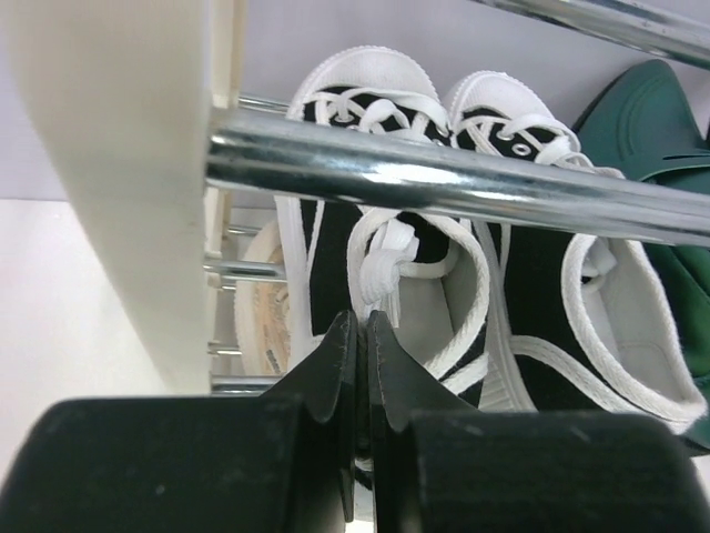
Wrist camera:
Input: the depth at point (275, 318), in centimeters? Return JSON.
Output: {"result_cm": 31.7}
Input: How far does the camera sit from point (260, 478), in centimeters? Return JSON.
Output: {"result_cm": 3.1}
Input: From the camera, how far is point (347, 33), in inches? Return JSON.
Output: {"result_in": 11.3}
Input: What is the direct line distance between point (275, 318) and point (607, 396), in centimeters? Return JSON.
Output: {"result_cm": 22.3}
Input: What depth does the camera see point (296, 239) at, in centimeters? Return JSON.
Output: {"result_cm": 15.6}
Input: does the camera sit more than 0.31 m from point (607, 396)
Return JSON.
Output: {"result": false}
